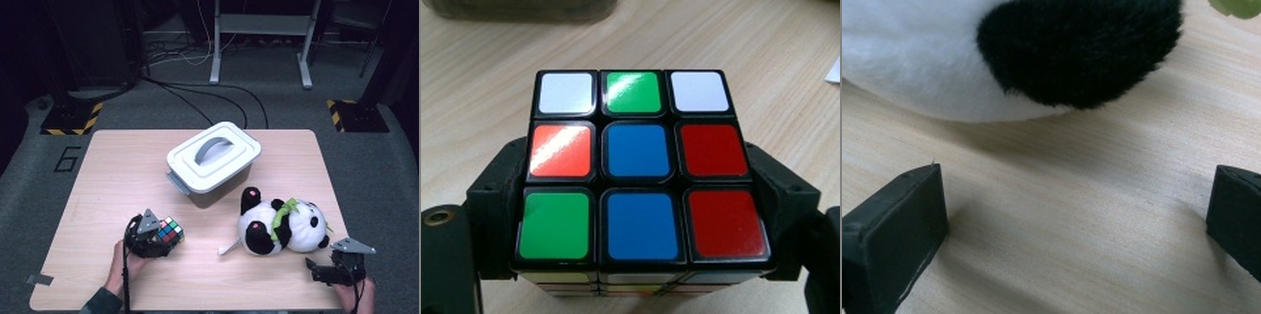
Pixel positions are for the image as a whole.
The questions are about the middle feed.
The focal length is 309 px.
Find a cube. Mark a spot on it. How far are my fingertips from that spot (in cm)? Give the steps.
Where the fingertips would meet: pixel (629, 164), depth ≈ 11.4 cm
Cube: pixel (640, 168), depth ≈ 7.0 cm
Ahead = object depth − fingertip depth = 7.0 − 11.4 = -4.4 cm
Right of the fingertips ≈ -0.1 cm
Down from the fingertips ≈ -0.2 cm
Distance = √(ahead² + right² + down²) = √((-4.4)² + (-0.1)² + (-0.2)²) = 4.4 cm
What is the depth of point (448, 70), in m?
0.172
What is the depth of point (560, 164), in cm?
7.1
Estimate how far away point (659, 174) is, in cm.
6.9
